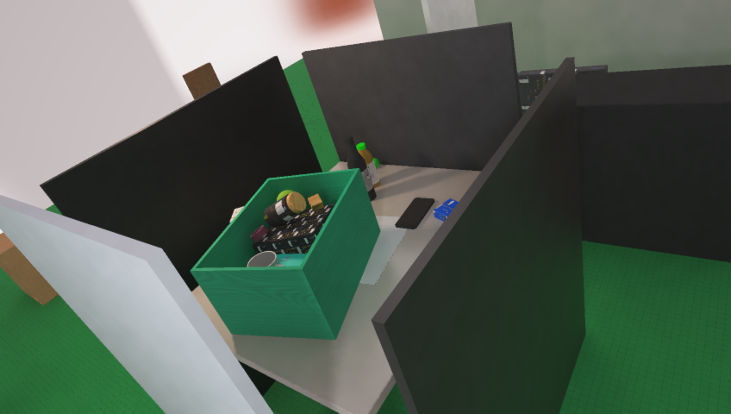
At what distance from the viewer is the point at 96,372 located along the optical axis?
7.328ft

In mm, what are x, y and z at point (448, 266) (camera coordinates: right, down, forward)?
(127, 92, 681)

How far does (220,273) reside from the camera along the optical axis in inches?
39.36

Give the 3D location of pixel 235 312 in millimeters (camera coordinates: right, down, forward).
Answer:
(-313, 255, 1075)

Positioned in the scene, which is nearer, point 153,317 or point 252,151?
point 153,317

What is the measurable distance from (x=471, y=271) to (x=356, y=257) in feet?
1.492

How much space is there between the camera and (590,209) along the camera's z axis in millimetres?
1899

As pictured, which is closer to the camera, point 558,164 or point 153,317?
point 153,317

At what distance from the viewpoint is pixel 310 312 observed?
3.243 feet

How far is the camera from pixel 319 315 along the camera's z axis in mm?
985

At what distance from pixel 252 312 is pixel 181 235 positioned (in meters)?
0.540

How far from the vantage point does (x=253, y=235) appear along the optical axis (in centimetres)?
117.3

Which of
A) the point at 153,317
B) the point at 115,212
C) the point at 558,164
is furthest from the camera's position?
the point at 115,212

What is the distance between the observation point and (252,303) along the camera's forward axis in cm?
103.2

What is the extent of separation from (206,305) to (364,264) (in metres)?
0.475

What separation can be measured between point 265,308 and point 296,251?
0.177 meters

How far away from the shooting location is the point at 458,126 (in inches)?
55.60

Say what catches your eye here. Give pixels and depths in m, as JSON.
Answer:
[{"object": "phone", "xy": [415, 213], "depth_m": 1.338}, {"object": "jar", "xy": [284, 210], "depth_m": 1.156}]
